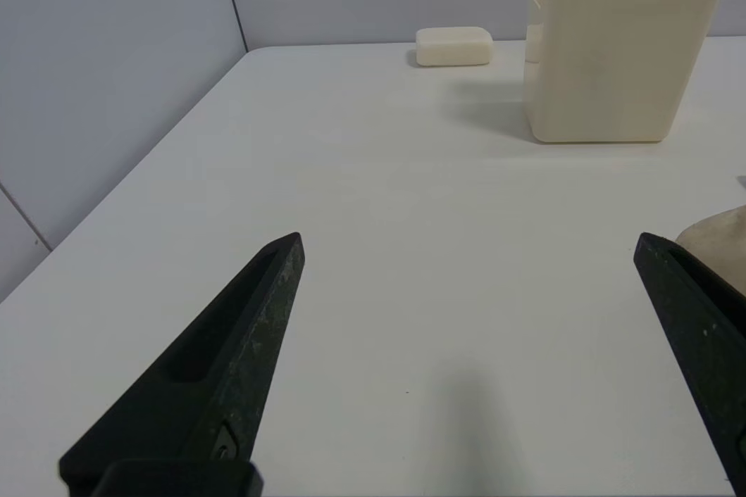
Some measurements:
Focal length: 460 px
### Work out how long the pale soap-like bar at (x=454, y=47) is. Give it in cm. Spell it out.
nine centimetres

### What's the range from the camera to the pale soap-like bar at (x=454, y=47)? Give it in cm. Spell it out.
fifty centimetres

